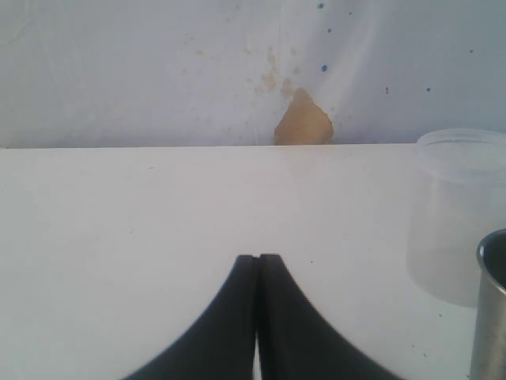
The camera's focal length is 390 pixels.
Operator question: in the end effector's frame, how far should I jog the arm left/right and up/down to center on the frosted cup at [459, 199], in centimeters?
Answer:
Right: 16.8 cm / down: 6.2 cm.
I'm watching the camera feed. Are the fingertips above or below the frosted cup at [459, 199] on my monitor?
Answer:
Below.
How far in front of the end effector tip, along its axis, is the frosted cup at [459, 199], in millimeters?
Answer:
192 mm.
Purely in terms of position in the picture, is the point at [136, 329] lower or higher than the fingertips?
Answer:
Lower.
